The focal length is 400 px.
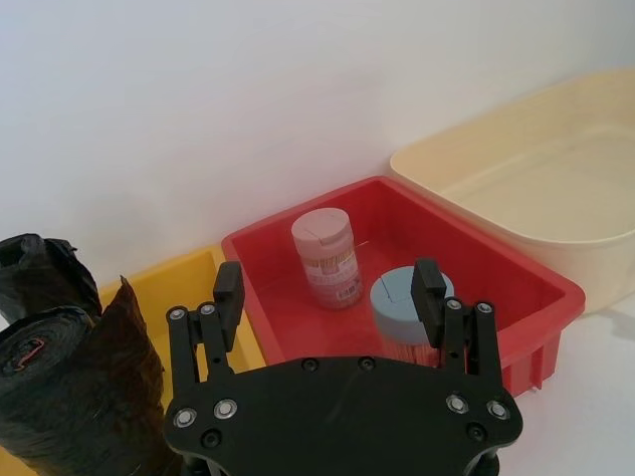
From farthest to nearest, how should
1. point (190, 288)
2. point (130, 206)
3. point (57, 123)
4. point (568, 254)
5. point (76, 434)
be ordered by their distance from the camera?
point (190, 288)
point (130, 206)
point (57, 123)
point (568, 254)
point (76, 434)

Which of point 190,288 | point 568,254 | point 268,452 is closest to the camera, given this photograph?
point 268,452

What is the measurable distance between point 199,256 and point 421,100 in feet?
1.00

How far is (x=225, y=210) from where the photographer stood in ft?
1.27

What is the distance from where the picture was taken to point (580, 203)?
17.95 inches

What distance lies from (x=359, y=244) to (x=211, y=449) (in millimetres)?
366

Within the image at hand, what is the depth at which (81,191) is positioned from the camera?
1.048 ft

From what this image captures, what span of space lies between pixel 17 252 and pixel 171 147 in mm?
145

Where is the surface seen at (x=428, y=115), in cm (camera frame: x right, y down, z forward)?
(13.2, -14.6, 47.1)

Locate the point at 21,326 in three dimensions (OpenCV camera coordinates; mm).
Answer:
(-121, 36, 160)

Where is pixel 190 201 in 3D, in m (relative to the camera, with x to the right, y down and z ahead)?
(-0.118, -0.034, 0.367)

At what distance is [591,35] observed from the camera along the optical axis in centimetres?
55.0

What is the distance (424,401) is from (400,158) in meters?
0.40

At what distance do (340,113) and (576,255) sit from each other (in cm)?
25.5

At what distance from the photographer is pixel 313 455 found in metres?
0.09

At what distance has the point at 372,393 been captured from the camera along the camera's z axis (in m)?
0.11

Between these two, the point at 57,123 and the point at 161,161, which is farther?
the point at 161,161

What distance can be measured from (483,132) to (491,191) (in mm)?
78

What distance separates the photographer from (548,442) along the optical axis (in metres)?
0.24

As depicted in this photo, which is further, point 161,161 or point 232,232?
point 232,232

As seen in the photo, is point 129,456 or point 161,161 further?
point 161,161

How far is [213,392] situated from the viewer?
0.355ft

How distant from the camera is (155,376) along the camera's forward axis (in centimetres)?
18.2
